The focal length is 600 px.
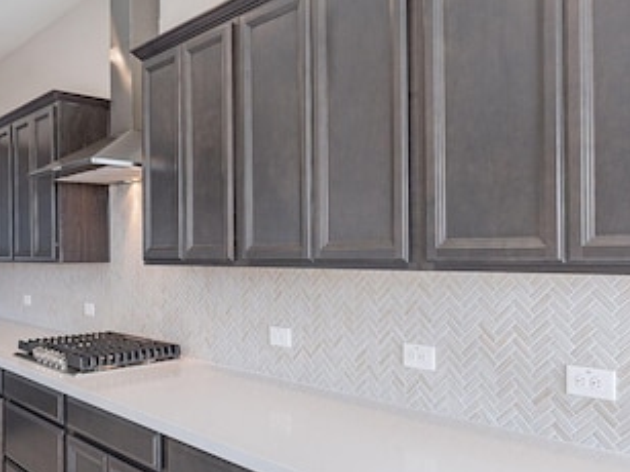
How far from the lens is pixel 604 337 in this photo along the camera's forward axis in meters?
1.59

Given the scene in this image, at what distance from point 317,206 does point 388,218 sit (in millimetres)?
290

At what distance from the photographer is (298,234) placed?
1970 millimetres

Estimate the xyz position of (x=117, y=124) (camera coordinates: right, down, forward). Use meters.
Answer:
(-1.07, -0.60, 3.26)

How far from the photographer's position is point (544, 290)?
5.59 feet

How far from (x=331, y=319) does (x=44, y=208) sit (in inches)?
86.9

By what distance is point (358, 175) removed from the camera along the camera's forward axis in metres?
1.78

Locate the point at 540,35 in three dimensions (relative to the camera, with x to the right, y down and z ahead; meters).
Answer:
(0.51, -0.45, 1.37)

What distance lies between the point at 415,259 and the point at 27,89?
4.07 metres

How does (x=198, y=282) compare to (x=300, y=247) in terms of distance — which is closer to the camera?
(x=300, y=247)

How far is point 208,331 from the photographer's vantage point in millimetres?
2890

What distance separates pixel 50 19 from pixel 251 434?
363cm

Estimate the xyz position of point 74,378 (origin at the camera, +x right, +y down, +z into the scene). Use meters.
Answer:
(-1.04, 0.62, 2.56)

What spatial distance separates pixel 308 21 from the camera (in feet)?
6.28

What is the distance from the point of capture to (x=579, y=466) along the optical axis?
1494mm

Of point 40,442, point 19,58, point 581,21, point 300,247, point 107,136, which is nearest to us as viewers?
point 581,21

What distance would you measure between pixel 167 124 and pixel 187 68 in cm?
26

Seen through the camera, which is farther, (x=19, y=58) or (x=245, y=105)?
(x=19, y=58)

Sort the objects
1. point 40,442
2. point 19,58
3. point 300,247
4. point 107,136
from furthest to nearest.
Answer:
point 19,58 > point 107,136 > point 40,442 > point 300,247

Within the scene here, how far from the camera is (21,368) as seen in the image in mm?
2845

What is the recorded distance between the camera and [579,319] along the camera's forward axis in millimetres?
1631

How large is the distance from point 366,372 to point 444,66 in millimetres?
1132

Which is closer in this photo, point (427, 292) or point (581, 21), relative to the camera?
point (581, 21)
